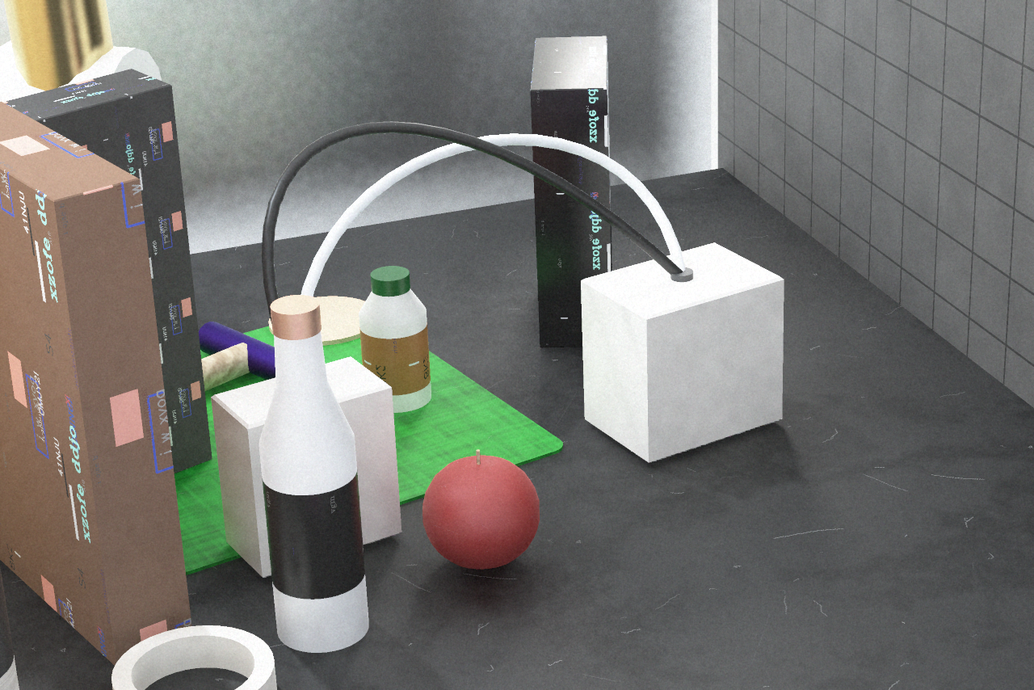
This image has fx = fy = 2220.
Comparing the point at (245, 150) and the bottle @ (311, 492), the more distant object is the point at (245, 150).
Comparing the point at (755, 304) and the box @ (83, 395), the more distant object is the point at (755, 304).
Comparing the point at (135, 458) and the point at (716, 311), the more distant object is the point at (716, 311).
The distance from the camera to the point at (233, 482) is one hundred fifty-one centimetres.
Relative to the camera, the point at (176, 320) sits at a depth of one hundred sixty-one centimetres.
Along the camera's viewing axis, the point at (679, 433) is one hundred sixty-four centimetres out.
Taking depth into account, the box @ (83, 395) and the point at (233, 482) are nineteen centimetres apart.
